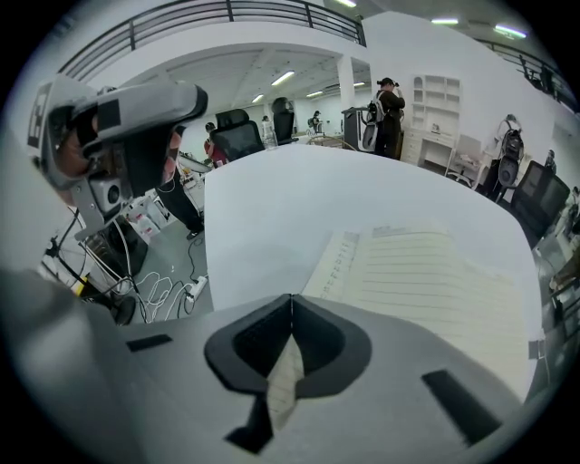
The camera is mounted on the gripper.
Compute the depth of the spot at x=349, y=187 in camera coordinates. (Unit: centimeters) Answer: Close to 28.1 centimeters.
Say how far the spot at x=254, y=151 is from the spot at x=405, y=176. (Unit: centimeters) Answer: I get 132.9 centimeters.
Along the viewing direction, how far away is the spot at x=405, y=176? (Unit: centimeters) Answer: The spot at x=405, y=176 sits about 28.6 centimeters away.
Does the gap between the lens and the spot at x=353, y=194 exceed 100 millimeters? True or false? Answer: True.
